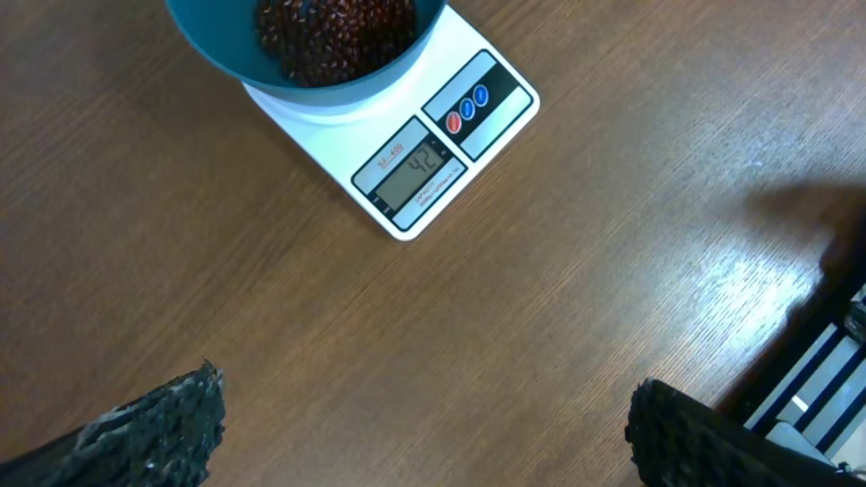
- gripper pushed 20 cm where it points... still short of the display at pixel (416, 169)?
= yes
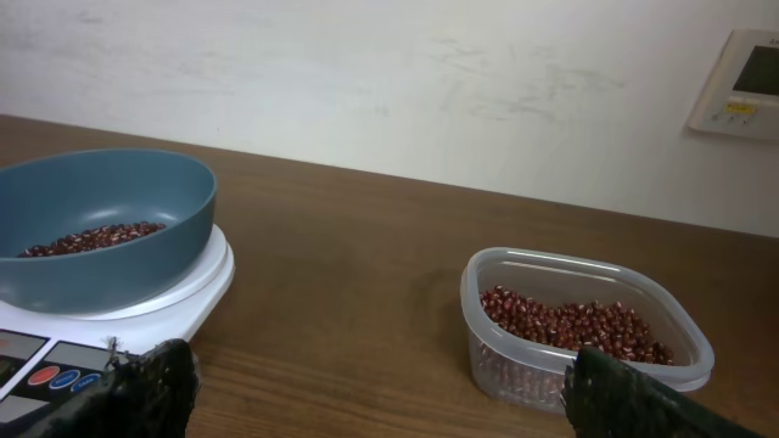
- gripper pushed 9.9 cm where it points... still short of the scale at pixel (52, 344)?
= yes
